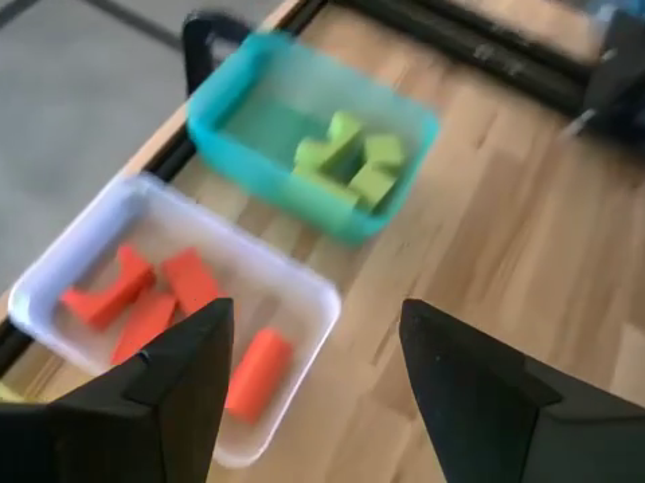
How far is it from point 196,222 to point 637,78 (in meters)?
0.469

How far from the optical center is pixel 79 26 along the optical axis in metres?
1.545

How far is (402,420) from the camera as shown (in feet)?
1.082

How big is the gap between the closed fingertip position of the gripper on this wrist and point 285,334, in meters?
0.237

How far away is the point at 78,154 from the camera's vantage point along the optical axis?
1.317 meters

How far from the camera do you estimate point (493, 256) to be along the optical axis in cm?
40.5

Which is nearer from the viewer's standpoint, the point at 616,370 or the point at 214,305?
the point at 214,305

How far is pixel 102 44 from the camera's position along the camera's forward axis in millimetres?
1523

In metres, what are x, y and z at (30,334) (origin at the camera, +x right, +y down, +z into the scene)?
(-0.215, 0.069, 0.300)

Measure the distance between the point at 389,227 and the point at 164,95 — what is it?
1330 mm

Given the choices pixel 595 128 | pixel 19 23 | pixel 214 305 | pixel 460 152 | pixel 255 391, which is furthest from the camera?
pixel 19 23

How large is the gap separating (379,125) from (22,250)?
1184mm

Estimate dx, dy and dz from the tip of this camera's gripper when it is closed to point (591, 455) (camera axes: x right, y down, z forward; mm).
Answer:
(31, 5, -57)

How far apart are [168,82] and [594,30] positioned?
131.9 centimetres

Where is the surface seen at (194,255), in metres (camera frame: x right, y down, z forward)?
(-0.102, 0.011, 0.337)

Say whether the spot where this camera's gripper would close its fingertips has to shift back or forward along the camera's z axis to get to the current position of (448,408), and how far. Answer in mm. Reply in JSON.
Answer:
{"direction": "back", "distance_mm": 25}

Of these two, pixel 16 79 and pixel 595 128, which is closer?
pixel 595 128

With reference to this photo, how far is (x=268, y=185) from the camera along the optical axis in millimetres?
362

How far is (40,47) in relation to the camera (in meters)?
1.471

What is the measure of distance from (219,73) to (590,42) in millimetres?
467

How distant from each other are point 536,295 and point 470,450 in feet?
1.170

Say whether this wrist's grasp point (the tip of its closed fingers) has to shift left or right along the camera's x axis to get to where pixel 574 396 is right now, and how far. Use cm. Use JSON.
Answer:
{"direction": "right", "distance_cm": 3.5}

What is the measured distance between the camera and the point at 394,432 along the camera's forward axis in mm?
325

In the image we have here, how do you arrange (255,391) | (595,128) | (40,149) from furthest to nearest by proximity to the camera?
1. (40,149)
2. (595,128)
3. (255,391)

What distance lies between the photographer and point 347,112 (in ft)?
1.365

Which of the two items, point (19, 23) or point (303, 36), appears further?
point (19, 23)

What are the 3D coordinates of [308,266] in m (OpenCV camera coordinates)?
(-0.013, 0.021, 0.369)
